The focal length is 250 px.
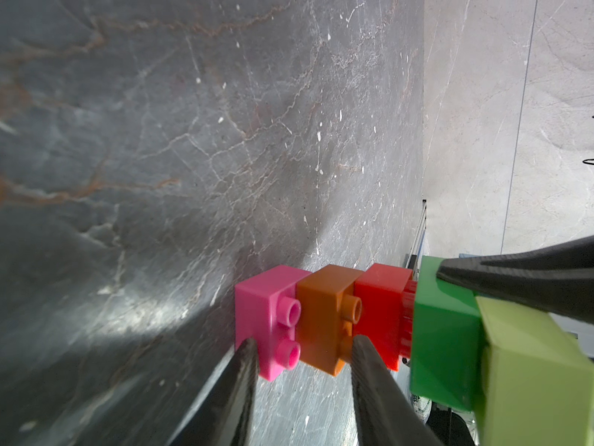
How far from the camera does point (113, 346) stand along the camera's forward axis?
6.8 cm

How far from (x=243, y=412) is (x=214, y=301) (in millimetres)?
35

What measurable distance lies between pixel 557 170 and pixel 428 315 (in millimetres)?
671

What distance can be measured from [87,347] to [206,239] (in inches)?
1.55

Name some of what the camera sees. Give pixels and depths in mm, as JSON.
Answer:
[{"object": "yellow-green brick", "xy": [533, 371], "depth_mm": 59}, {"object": "green crossbar", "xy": [445, 348], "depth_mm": 82}]

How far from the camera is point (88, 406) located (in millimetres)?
64

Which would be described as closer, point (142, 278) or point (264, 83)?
point (142, 278)

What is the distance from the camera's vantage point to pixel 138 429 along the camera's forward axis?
0.246 ft

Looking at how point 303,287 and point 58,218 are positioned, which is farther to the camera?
point 303,287

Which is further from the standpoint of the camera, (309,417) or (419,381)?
(309,417)

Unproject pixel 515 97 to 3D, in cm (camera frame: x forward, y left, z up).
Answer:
(49.4, -45.3, 24.4)

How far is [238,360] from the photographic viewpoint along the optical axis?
0.085 metres

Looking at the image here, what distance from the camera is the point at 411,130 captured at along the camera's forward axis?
431mm

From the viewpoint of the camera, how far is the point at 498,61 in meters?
0.486

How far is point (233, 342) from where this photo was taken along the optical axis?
0.342 feet

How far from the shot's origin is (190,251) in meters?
0.084

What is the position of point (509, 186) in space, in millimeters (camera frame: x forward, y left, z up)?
(560, -492, 80)

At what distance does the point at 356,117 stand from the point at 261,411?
19.4cm
